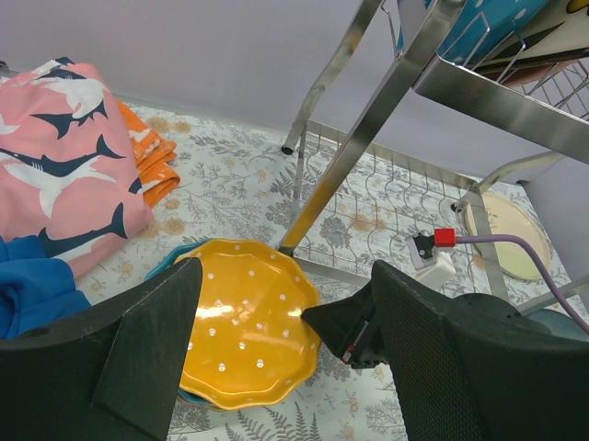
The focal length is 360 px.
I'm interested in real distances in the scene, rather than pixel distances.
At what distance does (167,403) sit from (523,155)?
97.0cm

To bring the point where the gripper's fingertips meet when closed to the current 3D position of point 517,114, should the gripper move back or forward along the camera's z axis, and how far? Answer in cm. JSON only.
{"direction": "forward", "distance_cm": 12.2}

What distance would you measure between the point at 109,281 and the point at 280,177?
12.67 inches

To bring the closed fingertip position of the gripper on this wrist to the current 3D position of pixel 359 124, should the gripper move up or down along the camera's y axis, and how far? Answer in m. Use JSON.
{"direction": "up", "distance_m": 0.101}

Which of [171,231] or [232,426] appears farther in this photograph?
[171,231]

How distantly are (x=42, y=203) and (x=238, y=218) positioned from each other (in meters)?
0.258

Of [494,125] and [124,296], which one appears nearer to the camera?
[124,296]

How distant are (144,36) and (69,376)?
0.615 meters

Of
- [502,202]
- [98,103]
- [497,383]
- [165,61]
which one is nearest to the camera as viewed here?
[497,383]

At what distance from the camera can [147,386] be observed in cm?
9.5

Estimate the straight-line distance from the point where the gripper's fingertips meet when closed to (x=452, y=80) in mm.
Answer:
201

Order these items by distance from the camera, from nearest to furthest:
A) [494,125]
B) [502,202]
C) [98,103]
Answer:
[494,125], [98,103], [502,202]

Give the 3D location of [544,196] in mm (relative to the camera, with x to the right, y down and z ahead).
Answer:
(642, -69, 890)

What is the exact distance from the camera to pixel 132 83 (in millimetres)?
620

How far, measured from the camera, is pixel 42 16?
52.3 cm

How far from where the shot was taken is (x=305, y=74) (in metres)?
0.631

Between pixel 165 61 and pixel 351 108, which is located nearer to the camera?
pixel 165 61

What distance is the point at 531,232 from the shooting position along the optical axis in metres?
0.789

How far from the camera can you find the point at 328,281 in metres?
0.558

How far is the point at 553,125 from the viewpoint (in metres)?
0.276

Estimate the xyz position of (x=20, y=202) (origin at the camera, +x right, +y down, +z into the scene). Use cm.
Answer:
(-29.2, -2.3, 39.1)

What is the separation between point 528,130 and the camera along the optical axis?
281 mm

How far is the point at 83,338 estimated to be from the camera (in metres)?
0.069

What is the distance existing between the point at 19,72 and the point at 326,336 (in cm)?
64.4

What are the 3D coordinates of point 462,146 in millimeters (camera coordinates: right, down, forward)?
(396, -175, 810)

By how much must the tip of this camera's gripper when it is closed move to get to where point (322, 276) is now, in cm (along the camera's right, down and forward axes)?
(5.4, 6.0, 38.8)

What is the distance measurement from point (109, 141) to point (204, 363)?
1.011 feet
